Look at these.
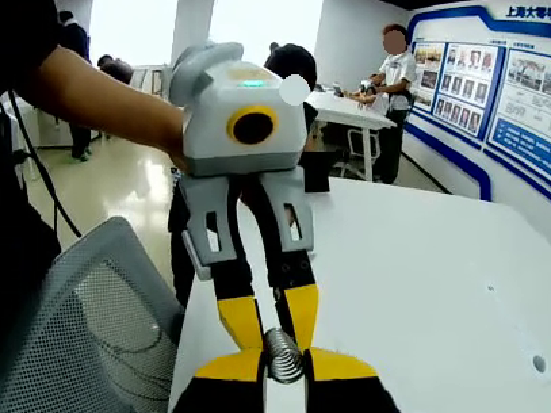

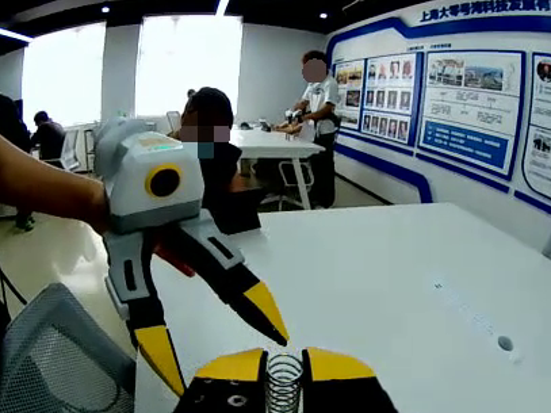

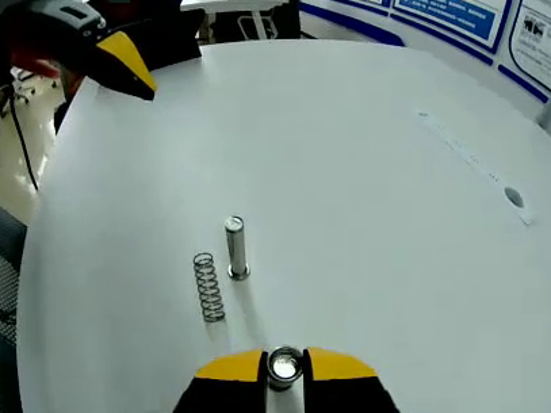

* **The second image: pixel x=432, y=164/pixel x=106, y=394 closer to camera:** pixel x=106, y=394
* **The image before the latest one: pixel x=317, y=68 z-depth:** 256 cm
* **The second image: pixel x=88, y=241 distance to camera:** 218 cm
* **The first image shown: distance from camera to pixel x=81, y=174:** 239 cm
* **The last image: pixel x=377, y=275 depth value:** 22 cm
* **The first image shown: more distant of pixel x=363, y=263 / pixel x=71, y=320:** pixel x=363, y=263
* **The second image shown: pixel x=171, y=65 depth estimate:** 401 cm
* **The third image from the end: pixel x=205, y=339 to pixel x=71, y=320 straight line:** 18 cm
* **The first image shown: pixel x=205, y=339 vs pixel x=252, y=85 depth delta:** 19 cm
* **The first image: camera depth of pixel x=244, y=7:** 374 cm
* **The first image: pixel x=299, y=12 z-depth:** 380 cm
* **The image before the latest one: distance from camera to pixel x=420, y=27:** 239 cm
